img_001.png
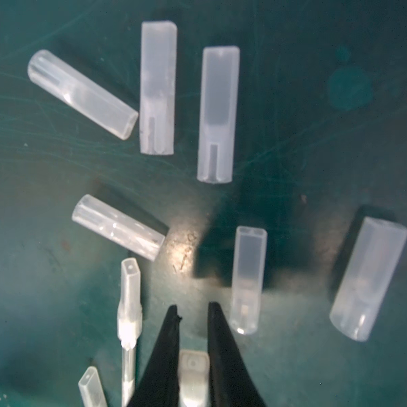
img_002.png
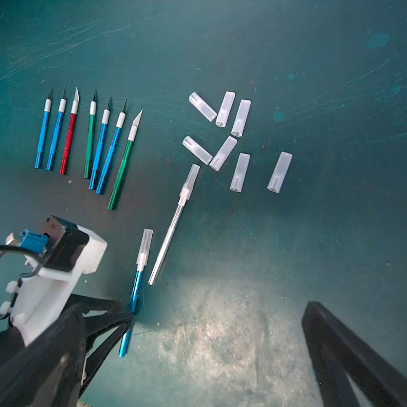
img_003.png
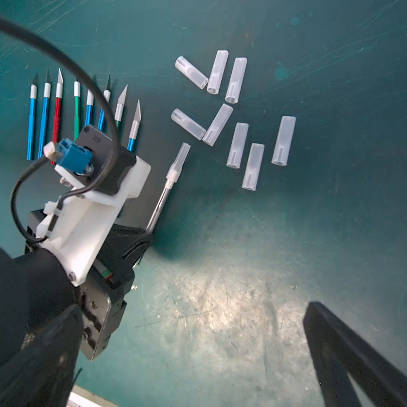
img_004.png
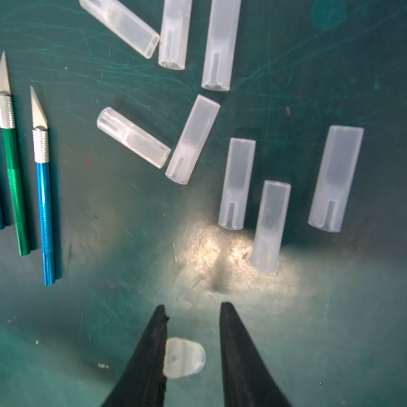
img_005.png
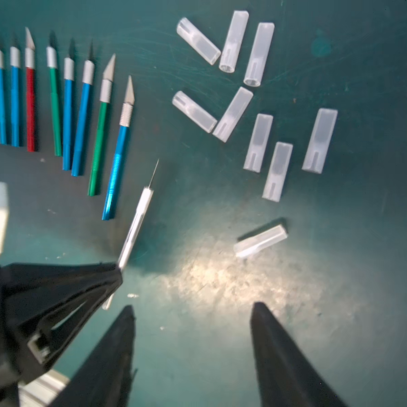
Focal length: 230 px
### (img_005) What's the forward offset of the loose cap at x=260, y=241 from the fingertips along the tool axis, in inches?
about 3.4 in

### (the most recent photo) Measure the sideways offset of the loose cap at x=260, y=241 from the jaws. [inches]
2.2 in right

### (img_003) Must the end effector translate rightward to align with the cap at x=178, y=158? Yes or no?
no

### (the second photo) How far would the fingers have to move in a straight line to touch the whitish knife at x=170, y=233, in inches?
about 7.2 in

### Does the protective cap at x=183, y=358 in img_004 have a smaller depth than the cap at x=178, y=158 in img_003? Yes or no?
yes

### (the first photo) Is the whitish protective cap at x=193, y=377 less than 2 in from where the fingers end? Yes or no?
yes

